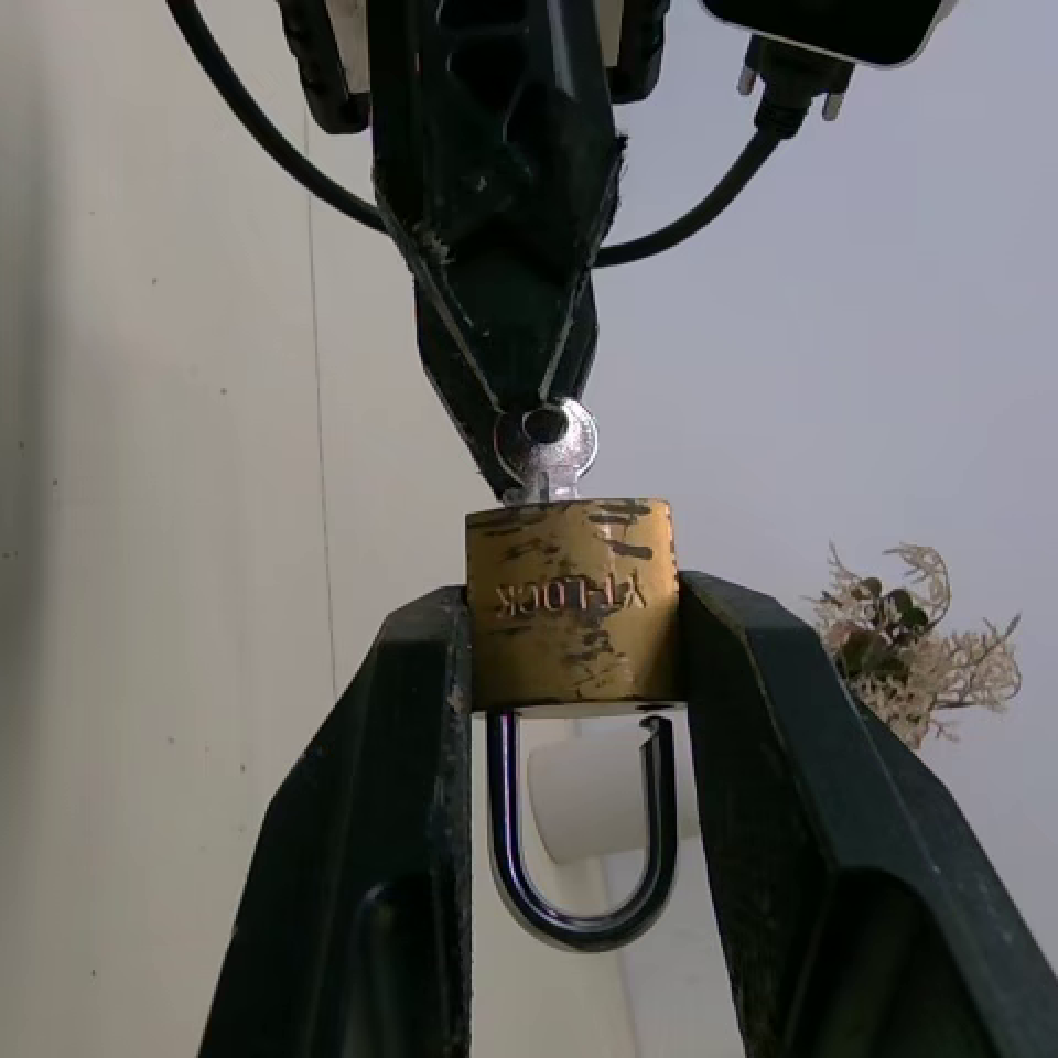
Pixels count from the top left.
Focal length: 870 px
More than 0.04 m wide: is that true of the brass padlock?
Answer:
No
What distance is the brass padlock from the camera at in metres?
Answer:
0.093 m
What's the camera's distance to the key in metres?
Answer:
0.107 m
